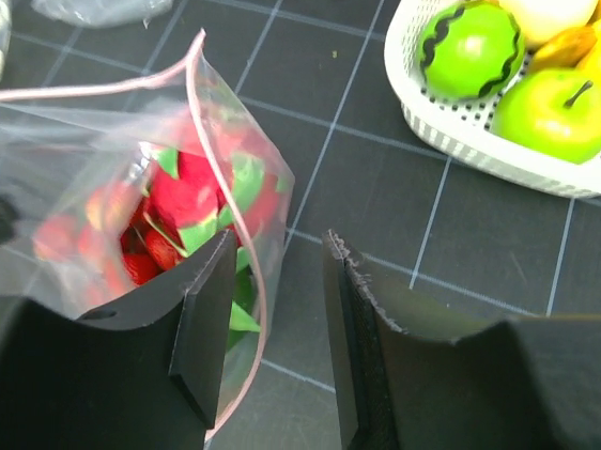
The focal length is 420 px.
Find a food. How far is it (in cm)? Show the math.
Location: (469, 51)
Edges: (448, 7), (491, 93)
Size in pixels = √((491 − 448)² + (93 − 7)²) = 96 px
True size ≈ 7.6 cm
Distance = focal length × true size / size in pixels = 420 × 7.6 / 96 = 33.2 cm
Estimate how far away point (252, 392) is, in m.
0.329
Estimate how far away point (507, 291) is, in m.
0.331
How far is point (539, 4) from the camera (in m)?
0.332
